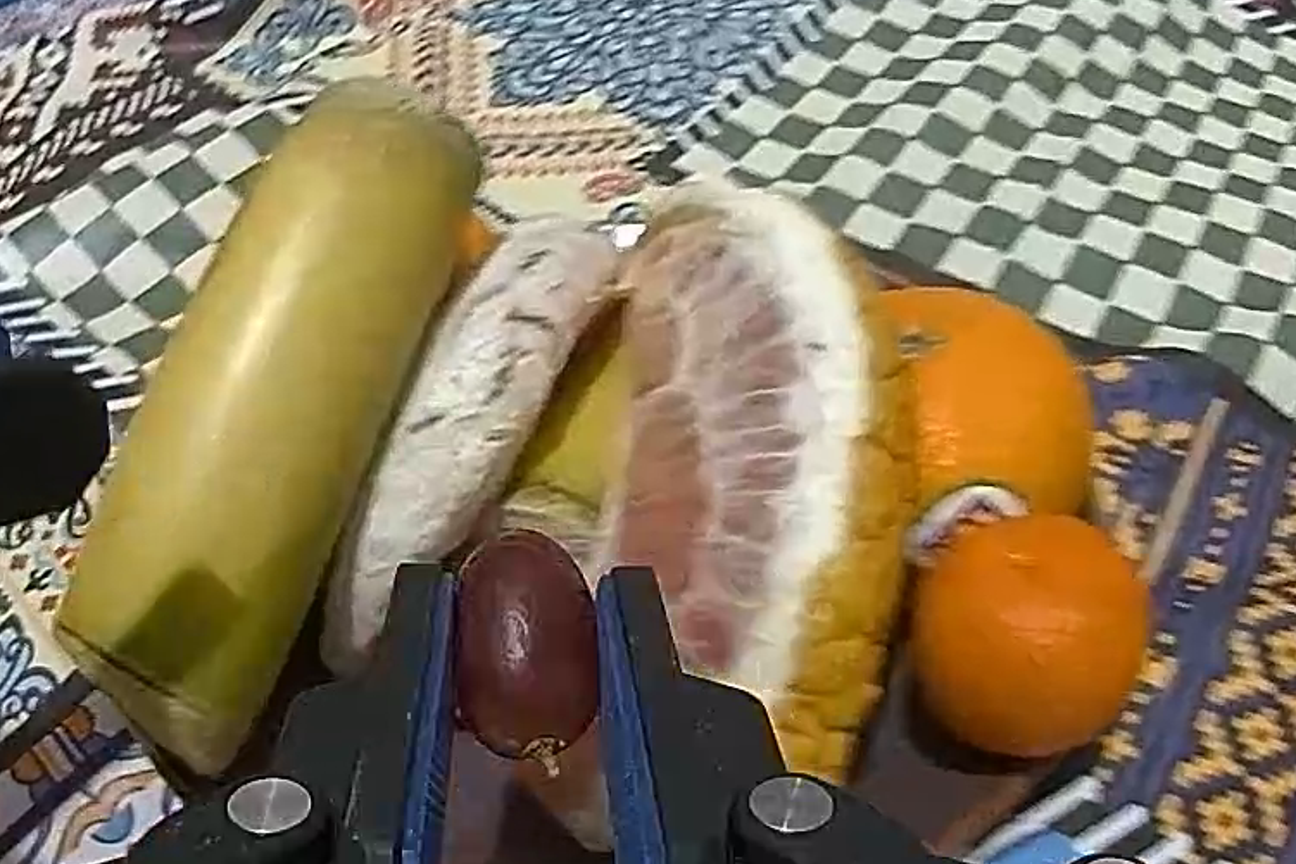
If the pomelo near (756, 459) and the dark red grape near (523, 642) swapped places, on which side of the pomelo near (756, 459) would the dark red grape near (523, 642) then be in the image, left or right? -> Right.
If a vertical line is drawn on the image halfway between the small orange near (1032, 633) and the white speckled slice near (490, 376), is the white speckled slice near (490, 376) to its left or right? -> Left.
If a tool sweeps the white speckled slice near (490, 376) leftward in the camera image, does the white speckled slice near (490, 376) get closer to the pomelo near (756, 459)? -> No.
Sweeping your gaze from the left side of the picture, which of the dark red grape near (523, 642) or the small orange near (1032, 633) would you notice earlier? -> The dark red grape.
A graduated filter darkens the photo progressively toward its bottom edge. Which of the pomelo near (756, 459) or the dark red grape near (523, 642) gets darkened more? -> The dark red grape.
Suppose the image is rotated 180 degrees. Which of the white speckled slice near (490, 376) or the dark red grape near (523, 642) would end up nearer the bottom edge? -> The white speckled slice.
